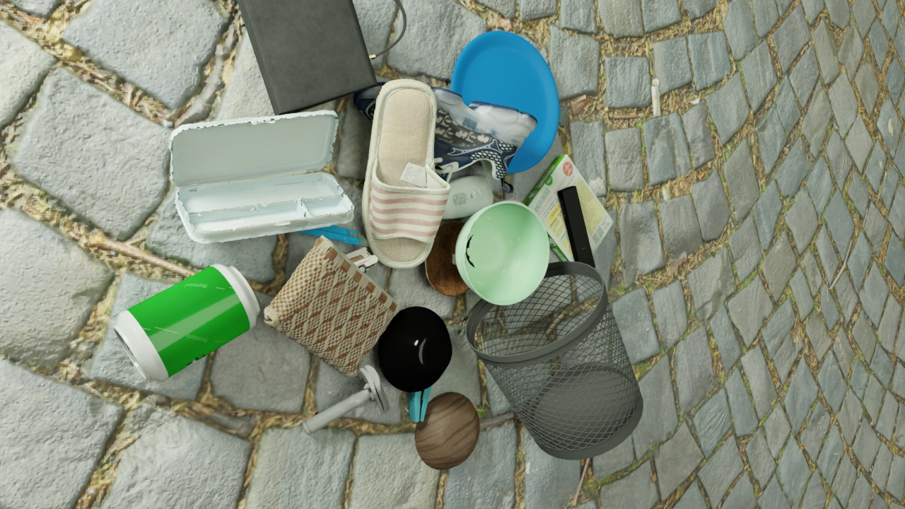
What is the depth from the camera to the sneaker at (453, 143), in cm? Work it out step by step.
Edges: (353, 95), (522, 145)
Actual size across the line of sight: about 25.1 cm
Apparent size = sqrt((522 - 353)^2 + (145 - 95)^2) = 176 px
Focal length: about 650 px
Distance from the camera = focal length * actual size / apparent size = 650 * 25.1 / 176 = 92.7 cm
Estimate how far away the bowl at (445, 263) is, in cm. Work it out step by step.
Edges: (444, 220), (450, 296)
Actual size across the line of sight: about 11.6 cm
Apparent size = sqrt((450 - 444)^2 + (296 - 220)^2) = 76 px
Distance from the camera = focal length * actual size / apparent size = 650 * 11.6 / 76 = 99.2 cm
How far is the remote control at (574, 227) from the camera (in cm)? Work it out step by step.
Edges: (566, 187), (585, 263)
Actual size across the line of sight: about 13.4 cm
Apparent size = sqrt((585 - 566)^2 + (263 - 187)^2) = 78 px
Distance from the camera = focal length * actual size / apparent size = 650 * 13.4 / 78 = 111.7 cm
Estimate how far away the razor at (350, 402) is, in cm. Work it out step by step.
Edges: (301, 424), (387, 398)
Actual size across the line of sight: about 12.0 cm
Apparent size = sqrt((387 - 301)^2 + (424 - 398)^2) = 90 px
Distance from the camera = focal length * actual size / apparent size = 650 * 12.0 / 90 = 86.7 cm
